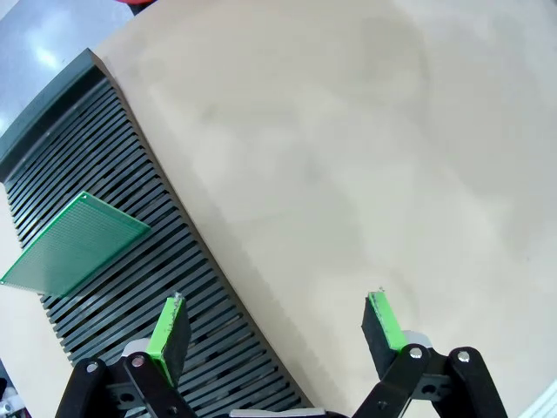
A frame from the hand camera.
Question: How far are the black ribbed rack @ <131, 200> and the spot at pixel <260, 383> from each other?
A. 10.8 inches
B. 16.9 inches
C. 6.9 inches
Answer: C

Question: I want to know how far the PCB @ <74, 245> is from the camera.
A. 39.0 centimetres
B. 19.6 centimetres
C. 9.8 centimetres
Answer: B

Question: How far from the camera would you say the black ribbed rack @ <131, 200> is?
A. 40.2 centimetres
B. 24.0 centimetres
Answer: B

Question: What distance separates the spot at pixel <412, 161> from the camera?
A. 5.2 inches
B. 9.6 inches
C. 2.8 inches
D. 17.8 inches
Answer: B

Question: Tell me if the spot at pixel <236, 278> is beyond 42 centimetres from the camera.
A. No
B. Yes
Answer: A

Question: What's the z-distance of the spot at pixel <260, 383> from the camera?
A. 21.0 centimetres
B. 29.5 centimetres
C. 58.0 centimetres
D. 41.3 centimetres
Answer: A

